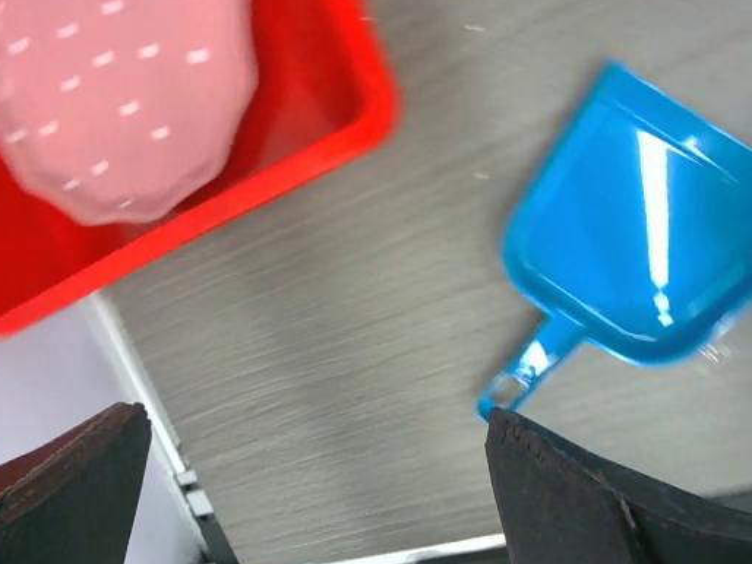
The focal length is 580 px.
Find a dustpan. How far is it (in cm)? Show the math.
Location: (654, 225)
Endpoints: (512, 216), (708, 341)
Span in the image = sqrt((708 - 512)**2 + (341 - 216)**2) = 232 px
Actual span ~ 11.8 cm
Depth = focal length * actual span / span in the image = 580 * 11.8 / 232 = 29.5 cm
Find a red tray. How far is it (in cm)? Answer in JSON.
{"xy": [19, 262], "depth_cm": 37.9}
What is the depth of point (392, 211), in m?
0.33
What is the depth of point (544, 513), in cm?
11.0
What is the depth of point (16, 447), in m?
0.39
